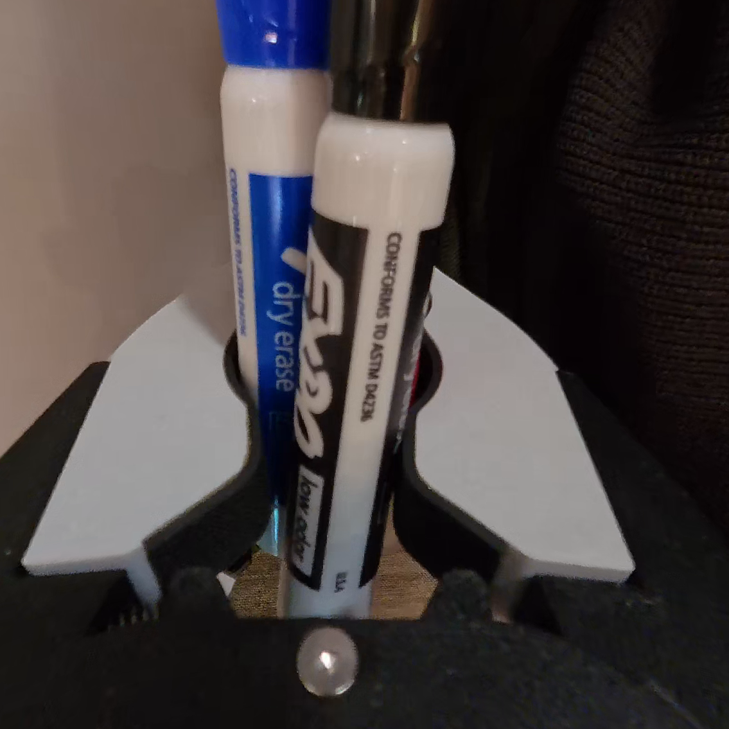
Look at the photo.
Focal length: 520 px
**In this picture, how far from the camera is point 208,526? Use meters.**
0.070m

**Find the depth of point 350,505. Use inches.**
3.3in

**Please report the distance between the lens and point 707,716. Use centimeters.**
5.6cm

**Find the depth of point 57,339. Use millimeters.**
149mm

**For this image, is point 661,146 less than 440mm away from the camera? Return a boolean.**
true

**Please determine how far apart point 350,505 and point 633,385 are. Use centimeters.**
19.2cm

